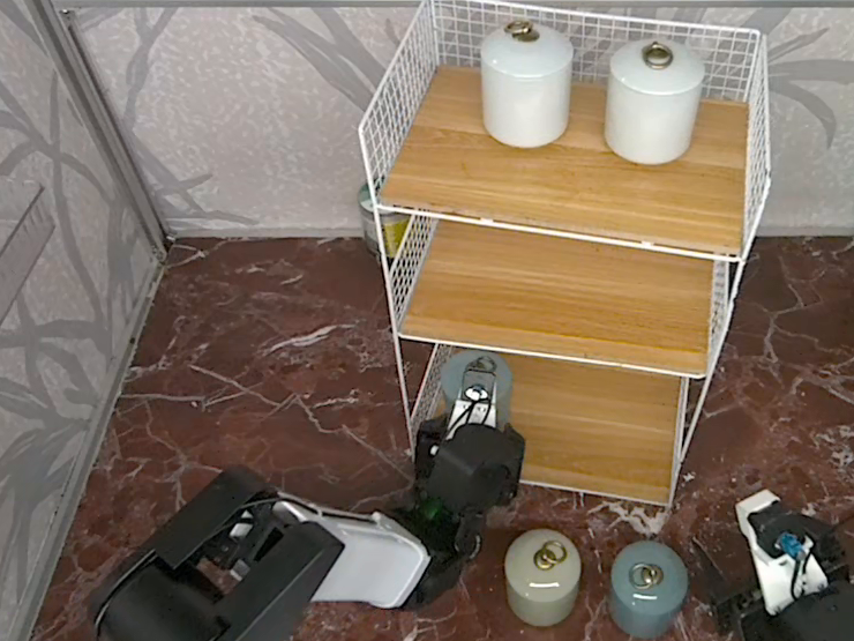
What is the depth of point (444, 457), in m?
0.728
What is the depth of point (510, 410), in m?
1.033
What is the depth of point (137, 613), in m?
0.489
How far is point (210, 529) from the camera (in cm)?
51.3
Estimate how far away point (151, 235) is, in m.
1.230
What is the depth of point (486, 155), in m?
0.721
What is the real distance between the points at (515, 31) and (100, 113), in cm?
65.6
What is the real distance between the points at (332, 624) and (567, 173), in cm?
52.3
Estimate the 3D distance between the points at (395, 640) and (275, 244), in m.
0.612
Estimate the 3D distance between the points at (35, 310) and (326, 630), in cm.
50.2
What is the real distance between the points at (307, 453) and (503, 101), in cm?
52.8
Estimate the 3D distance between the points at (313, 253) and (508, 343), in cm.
51.7
